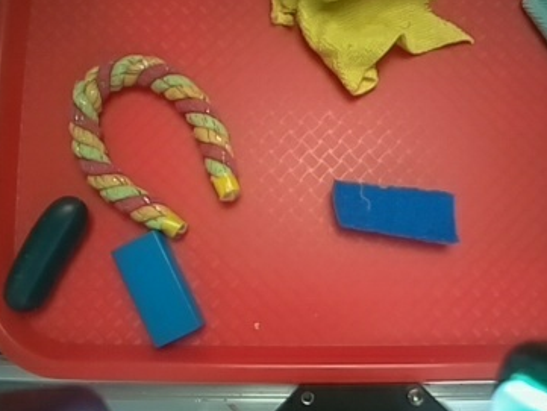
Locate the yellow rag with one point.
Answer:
[356, 0]

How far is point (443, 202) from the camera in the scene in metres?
0.28

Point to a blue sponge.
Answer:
(396,213)

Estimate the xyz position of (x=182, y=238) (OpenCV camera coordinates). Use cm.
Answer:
(-5.3, 1.9, 29.5)

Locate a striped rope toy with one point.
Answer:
(88, 129)

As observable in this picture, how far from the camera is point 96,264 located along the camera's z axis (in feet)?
0.97

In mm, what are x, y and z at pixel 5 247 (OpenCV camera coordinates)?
(-155, 24, 294)

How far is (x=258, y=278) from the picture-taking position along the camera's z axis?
0.29 metres

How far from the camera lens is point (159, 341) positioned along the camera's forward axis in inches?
10.87

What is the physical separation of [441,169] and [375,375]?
0.13m

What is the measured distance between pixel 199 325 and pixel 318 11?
19.0cm

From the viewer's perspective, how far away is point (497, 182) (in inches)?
11.41

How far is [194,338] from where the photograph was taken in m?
0.29

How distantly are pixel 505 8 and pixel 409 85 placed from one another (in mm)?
81

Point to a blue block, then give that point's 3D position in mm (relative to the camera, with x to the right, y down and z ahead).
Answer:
(158, 290), at (-64, 47, 279)

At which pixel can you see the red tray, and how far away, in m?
(311, 325), 0.284 m

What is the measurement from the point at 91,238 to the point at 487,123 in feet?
0.80

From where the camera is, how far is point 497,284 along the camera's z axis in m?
0.28

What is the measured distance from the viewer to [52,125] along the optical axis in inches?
12.16
